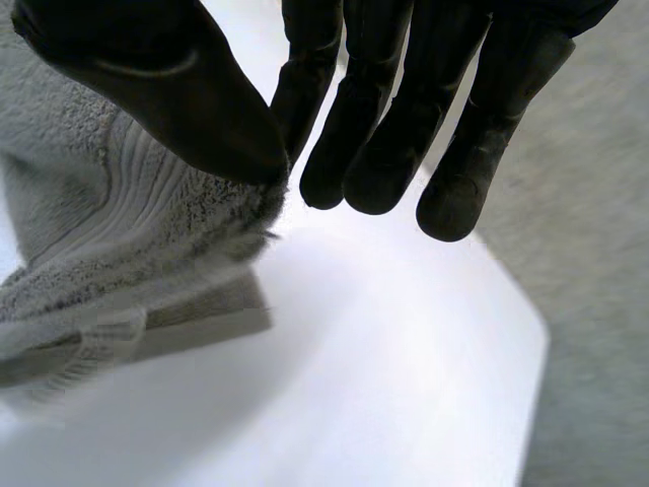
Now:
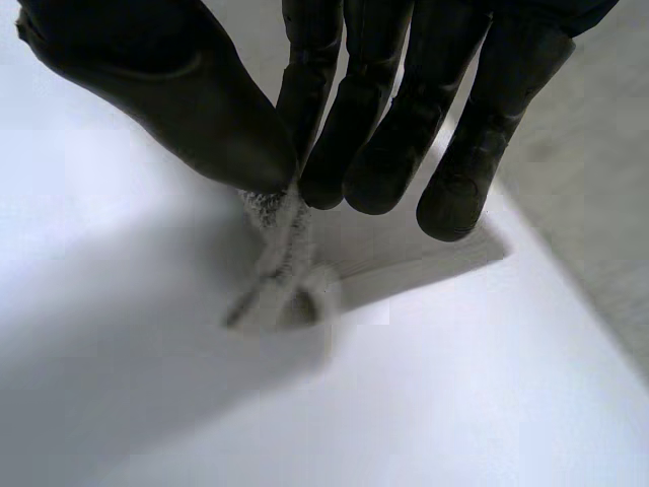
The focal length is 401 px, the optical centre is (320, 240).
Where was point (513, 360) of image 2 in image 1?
[391, 260]
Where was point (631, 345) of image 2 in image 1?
[493, 244]
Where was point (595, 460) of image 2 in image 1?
[448, 318]
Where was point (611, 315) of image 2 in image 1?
[479, 223]
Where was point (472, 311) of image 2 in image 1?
[360, 230]
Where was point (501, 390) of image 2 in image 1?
[379, 279]
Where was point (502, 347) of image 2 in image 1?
[383, 252]
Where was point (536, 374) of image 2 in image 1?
[409, 268]
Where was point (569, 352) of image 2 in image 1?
[439, 252]
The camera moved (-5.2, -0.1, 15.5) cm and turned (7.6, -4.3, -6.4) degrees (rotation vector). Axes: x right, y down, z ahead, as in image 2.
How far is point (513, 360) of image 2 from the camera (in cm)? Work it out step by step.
In image 1: (391, 260)
Lens distortion: small
With the camera's turn undone = (391, 260) rotated by (-7.6, 4.3, 6.4) degrees = (418, 325)
Parallax in x = 418 - 513 = -95 px
Pixels from centre = 418 - 320 = 98 px
Depth = (focal length · move right - pixels from centre · move ahead) / parallax = (401 · (-5.2) - 98 · 15.5) / (-95) = (-2085.2 - 1519) / (-95) = -3604.2 / (-95) = 37.9 cm
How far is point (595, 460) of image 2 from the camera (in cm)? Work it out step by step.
In image 1: (448, 318)
Lens distortion: small
With the camera's turn undone = (448, 318) rotated by (-7.6, 4.3, 6.4) degrees = (474, 395)
Parallax in x = 474 - 595 = -121 px
Pixels from centre = 474 - 320 = 154 px
Depth = (focal length · move right - pixels from centre · move ahead) / parallax = (401 · (-5.2) - 154 · 15.5) / (-121) = (-2085.2 - 2387) / (-121) = -4472.2 / (-121) = 37.0 cm
